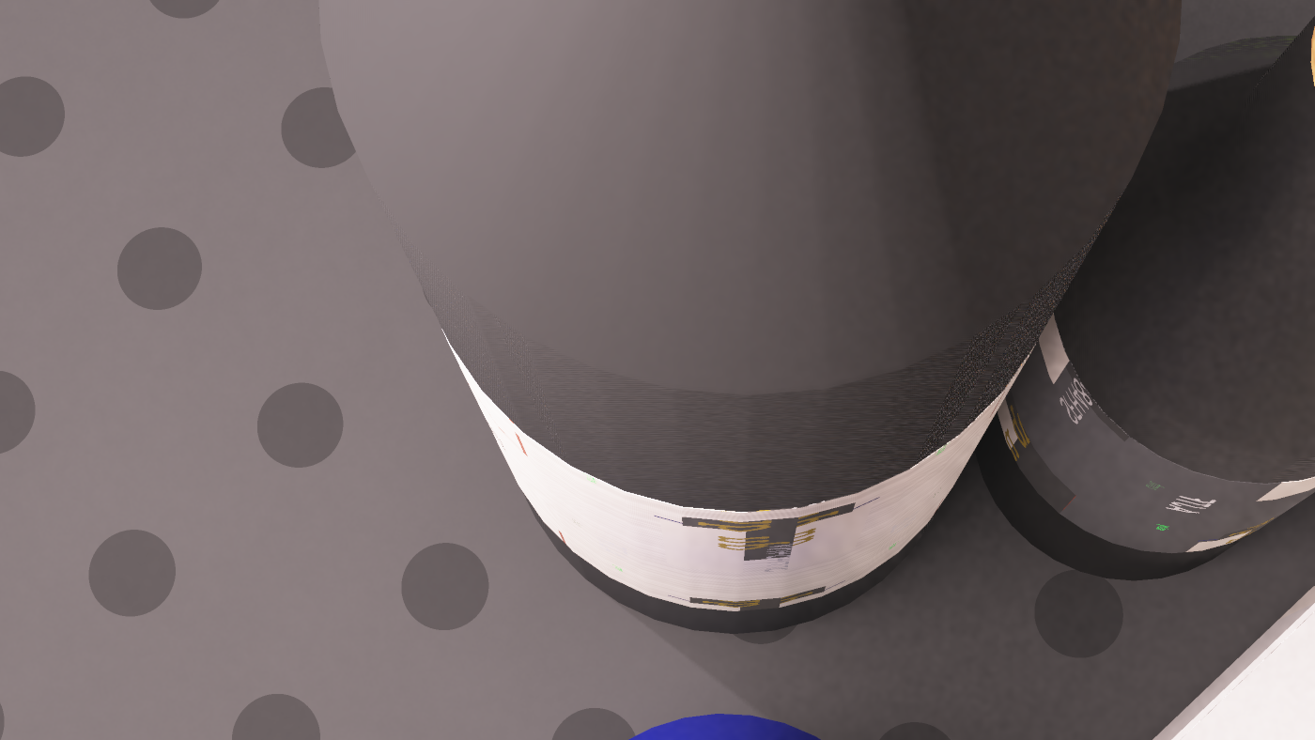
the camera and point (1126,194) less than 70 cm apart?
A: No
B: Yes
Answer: B
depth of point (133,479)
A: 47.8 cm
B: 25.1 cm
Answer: A
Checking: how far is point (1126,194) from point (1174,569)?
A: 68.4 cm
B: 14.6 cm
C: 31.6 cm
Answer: B
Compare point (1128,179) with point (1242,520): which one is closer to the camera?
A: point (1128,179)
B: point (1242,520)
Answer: A
